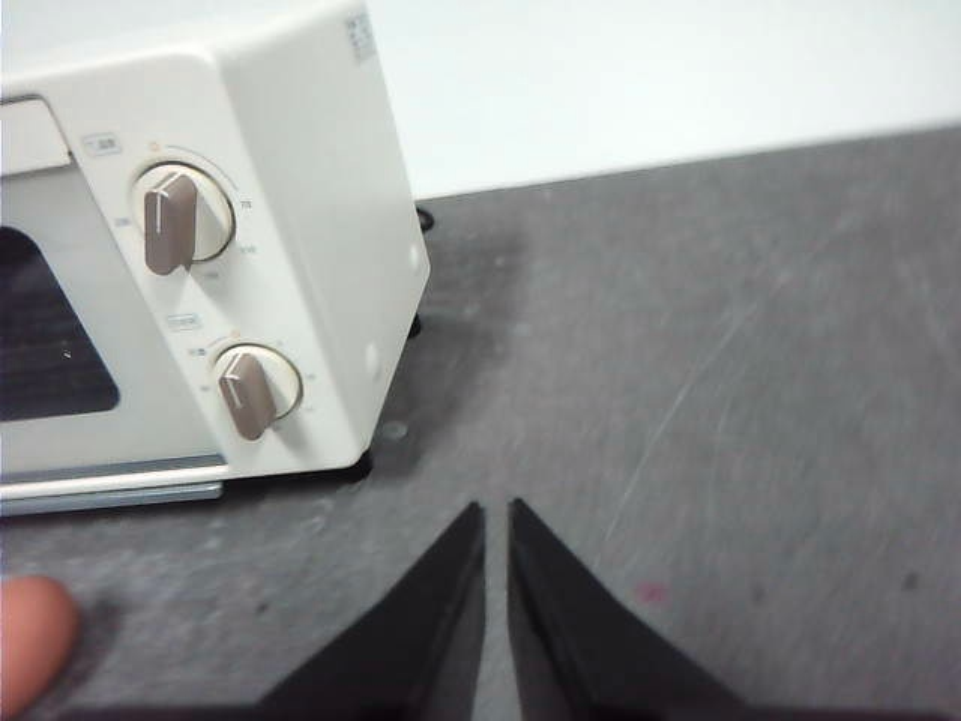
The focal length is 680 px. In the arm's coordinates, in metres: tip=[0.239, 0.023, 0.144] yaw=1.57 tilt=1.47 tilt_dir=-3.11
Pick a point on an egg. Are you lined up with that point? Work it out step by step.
Egg: at (35, 637)
Spot straight below the gripper: below the image
Error right in the image ≈ -0.198 m
Error up in the image ≈ 0.081 m
Image right, in the arm's axes = (cos(yaw), sin(yaw)) = (cos(1.57), sin(1.57)) = (0.001, 1.000)
Image up, in the arm's axes = (-sin(yaw), cos(yaw)) = (-1.000, 0.001)
Move = error right × image right + error up × image up = -0.198 × (0.001, 1.000) + 0.081 × (-1.000, 0.001) = (-0.081, -0.198) m
New position = tip + move = (0.239, 0.023) + (-0.081, -0.198) = (0.158, -0.175) m
Distance to move = √((-0.081)² + (-0.198)²) = 0.214 m
Lined up (within 0.02 m)? 0.214 ≥ 0.02, so no
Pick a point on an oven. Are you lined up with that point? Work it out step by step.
Oven: at (225, 256)
Spot straight below the gripper: below the image
Error right in the image ≈ -0.098 m
Error up in the image ≈ 0.146 m
Image right, in the arm's axes = (cos(yaw), sin(yaw)) = (cos(1.57), sin(1.57)) = (0.001, 1.000)
Image up, in the arm's axes = (-sin(yaw), cos(yaw)) = (-1.000, 0.001)
Move = error right × image right + error up × image up = -0.098 × (0.001, 1.000) + 0.146 × (-1.000, 0.001) = (-0.146, -0.098) m
New position = tip + move = (0.239, 0.023) + (-0.146, -0.098) = (0.093, -0.075) m
Distance to move = √((-0.146)² + (-0.098)²) = 0.176 m
Lined up (within 0.02 m)? 0.176 ≥ 0.02, so no
